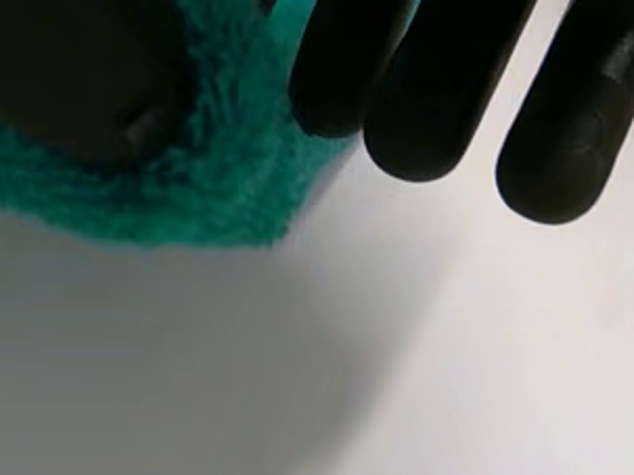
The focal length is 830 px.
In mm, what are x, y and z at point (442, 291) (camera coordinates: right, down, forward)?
(33, 14, 221)

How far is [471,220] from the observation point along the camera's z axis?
25.0cm

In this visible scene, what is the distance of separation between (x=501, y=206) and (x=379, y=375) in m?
0.099

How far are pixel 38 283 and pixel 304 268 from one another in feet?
0.215

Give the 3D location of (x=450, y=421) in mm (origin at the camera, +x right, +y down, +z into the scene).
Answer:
(31, 42, 192)

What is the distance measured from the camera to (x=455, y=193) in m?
0.254

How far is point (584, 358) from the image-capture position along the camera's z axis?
24.0cm

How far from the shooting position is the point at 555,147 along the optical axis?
0.115 metres

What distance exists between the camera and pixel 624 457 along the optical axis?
22.2 centimetres

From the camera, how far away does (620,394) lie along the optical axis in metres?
0.240

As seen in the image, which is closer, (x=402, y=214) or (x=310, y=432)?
(x=310, y=432)

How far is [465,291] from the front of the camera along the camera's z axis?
0.742 ft

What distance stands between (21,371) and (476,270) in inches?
5.38

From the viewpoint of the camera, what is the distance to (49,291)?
0.490 feet

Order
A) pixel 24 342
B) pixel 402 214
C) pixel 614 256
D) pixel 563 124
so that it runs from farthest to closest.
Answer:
pixel 614 256 > pixel 402 214 > pixel 24 342 > pixel 563 124

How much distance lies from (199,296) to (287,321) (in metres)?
0.022

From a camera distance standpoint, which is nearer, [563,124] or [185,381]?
[563,124]
